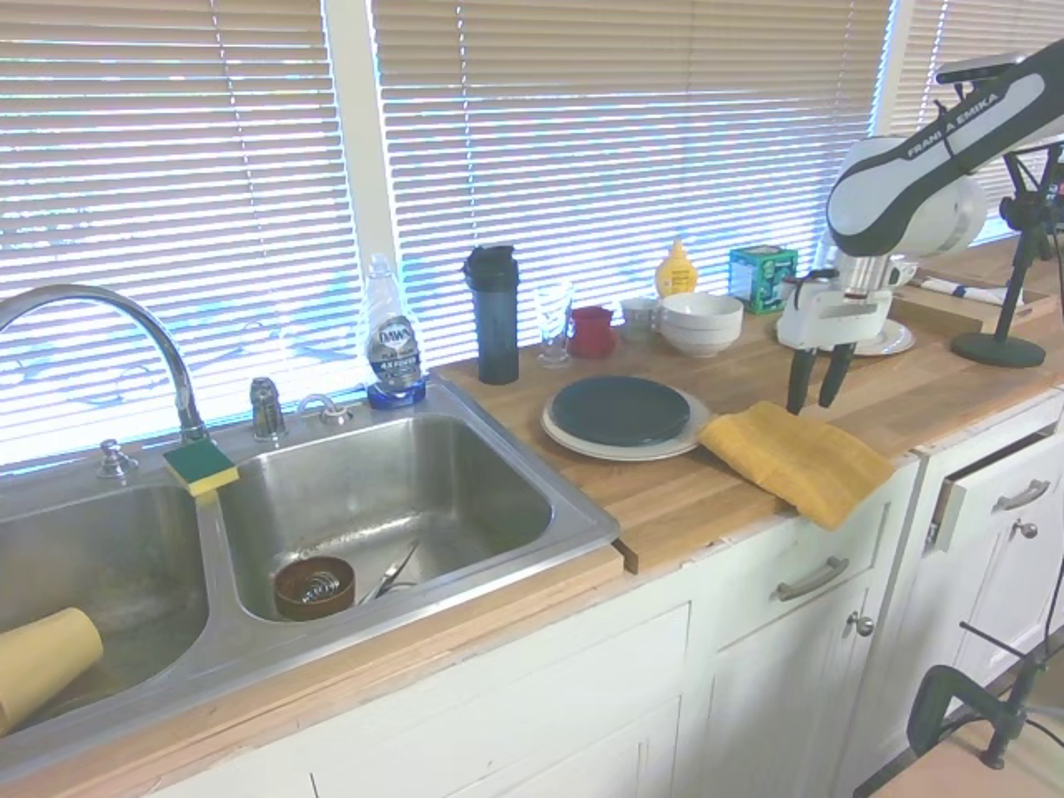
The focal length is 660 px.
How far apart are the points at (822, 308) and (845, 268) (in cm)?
5.5
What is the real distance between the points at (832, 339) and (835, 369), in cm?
8.3
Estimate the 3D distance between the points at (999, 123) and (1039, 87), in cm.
3.6
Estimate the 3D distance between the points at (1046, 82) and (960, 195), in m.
0.15
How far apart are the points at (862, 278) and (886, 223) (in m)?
0.15
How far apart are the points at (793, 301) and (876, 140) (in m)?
0.20
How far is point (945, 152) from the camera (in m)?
0.62
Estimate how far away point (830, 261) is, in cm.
82.0
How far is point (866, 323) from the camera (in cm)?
88.9
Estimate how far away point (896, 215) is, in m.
0.66
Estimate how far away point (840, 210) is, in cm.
70.0
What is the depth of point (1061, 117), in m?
0.56
